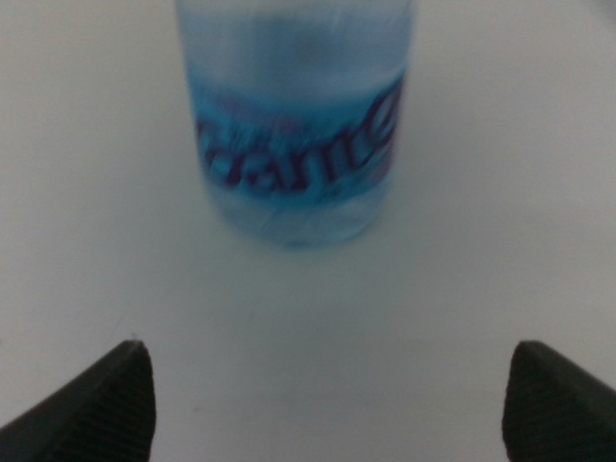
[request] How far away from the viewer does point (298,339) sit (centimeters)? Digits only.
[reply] 16.7
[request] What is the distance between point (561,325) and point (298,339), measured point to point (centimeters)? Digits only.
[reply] 7.8
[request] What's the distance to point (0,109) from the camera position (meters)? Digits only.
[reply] 0.251
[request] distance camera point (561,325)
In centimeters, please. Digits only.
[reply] 17.5
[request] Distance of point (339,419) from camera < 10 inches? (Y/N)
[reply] Y
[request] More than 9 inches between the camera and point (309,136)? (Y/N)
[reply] N
